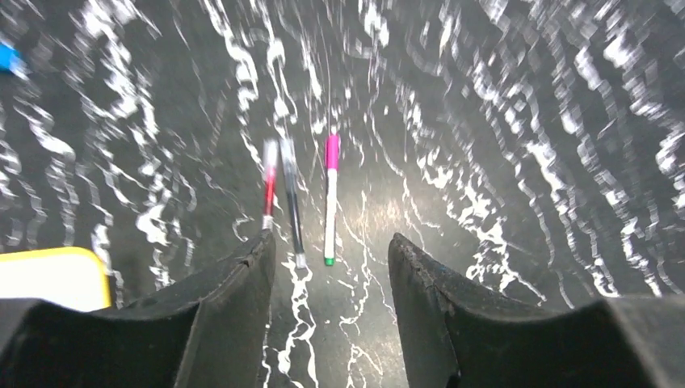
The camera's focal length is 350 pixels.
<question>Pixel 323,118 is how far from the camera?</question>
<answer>40.1 cm</answer>
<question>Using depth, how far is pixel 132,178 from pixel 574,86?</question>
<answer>53.5 cm</answer>
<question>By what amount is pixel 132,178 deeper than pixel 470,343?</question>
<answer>30.9 cm</answer>
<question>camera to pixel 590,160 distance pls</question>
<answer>41.5 cm</answer>
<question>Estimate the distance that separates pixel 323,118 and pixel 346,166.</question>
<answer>6.2 cm</answer>
